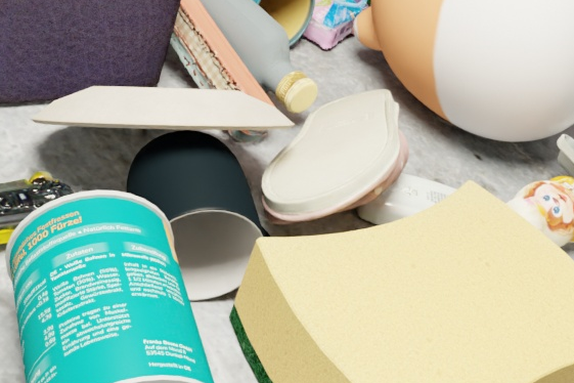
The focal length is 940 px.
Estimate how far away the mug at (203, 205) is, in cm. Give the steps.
Edges: (154, 138), (238, 287)
Physical size across the view ≈ 12.2 cm
Size in pixels = √((238 − 154)² + (287 − 138)²) = 171 px
Distance from the camera = focal length × physical size / size in pixels = 940 × 12.2 / 171 = 67.1 cm
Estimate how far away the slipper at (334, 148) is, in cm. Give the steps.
Edges: (260, 190), (408, 147)
Physical size across the view ≈ 12.6 cm
Size in pixels = √((408 − 260)² + (190 − 147)²) = 154 px
Distance from the camera = focal length × physical size / size in pixels = 940 × 12.6 / 154 = 76.9 cm
